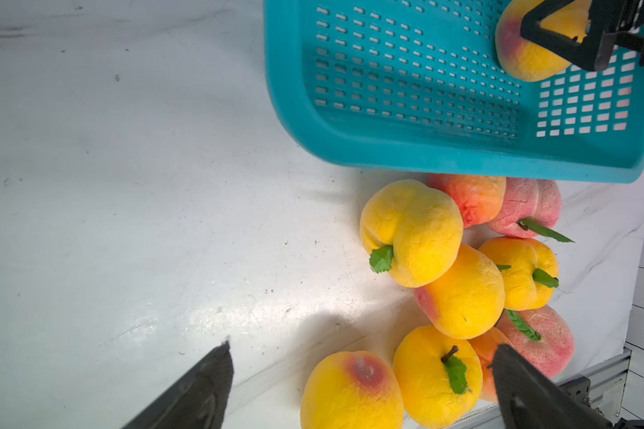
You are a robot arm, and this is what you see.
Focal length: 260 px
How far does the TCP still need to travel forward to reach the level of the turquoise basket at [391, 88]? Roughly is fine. Roughly 19cm.
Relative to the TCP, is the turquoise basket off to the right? Yes.
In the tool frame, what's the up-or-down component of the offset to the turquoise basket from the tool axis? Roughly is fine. Up by 7cm.
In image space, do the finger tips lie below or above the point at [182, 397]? Above.
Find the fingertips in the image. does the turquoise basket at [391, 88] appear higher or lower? Higher.
